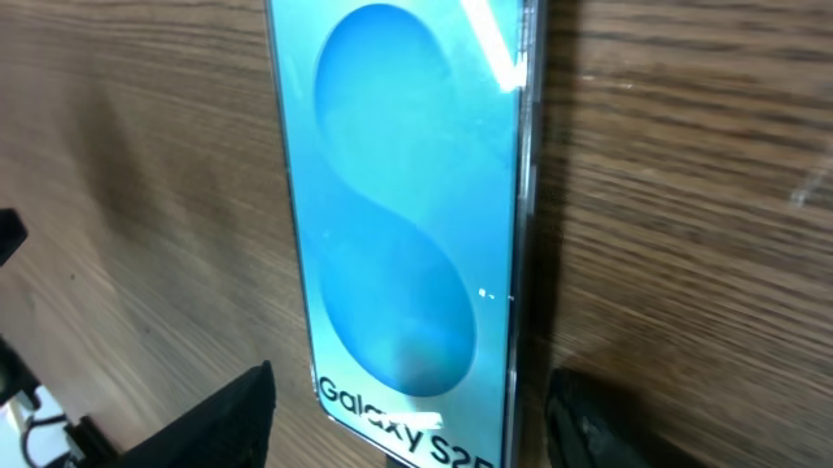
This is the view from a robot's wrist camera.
What's the camera's distance to the phone at (409, 73)?
=> 8.5 centimeters
Which way in the onboard image, up or down, gets the tool pointing at the phone at (409, 73)?
=> Up
